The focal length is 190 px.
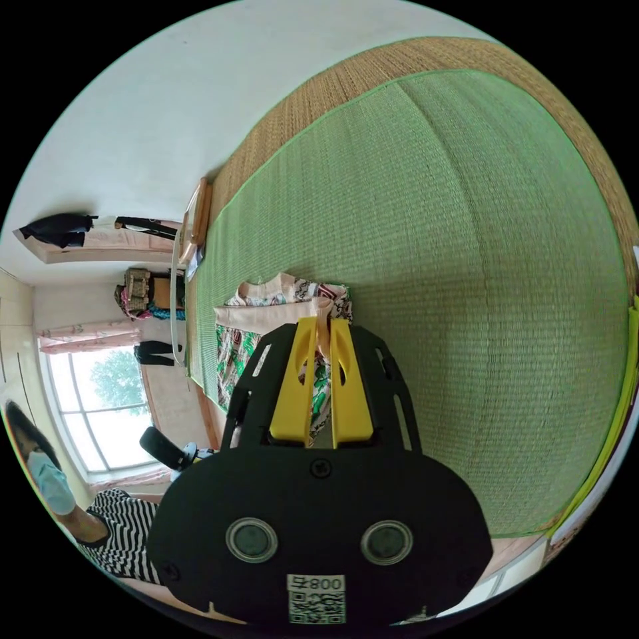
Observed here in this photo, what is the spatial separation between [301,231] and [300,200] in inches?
2.57

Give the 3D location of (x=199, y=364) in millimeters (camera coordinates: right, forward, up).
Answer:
(-571, 755, -184)

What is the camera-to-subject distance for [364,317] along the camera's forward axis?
0.714ft

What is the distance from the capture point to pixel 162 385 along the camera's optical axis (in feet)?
7.434

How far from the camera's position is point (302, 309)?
0.273m

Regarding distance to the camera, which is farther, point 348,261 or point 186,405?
point 186,405

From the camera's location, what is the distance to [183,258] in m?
0.731

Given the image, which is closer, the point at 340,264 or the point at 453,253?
the point at 453,253

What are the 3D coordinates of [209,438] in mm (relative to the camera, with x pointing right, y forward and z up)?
(-2145, 2801, -2176)

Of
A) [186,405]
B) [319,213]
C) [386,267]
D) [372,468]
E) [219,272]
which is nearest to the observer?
[372,468]

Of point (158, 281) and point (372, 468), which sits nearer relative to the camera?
point (372, 468)

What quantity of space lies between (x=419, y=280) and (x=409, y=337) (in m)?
0.060

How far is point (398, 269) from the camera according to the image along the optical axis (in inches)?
7.38

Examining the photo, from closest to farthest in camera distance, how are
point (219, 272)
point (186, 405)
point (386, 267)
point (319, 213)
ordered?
point (386, 267) < point (319, 213) < point (219, 272) < point (186, 405)

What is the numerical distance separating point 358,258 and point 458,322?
5.34 inches

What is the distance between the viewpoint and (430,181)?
5.78 inches

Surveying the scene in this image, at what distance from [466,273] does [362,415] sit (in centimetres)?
16.4

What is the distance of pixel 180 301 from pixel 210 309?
1.978 m

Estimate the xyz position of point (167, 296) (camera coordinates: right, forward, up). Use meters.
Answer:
(-1.938, 1.866, 0.357)

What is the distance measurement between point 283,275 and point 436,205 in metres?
0.239

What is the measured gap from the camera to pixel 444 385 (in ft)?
0.518

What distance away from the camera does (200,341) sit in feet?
2.386

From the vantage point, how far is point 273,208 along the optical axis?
0.333 metres
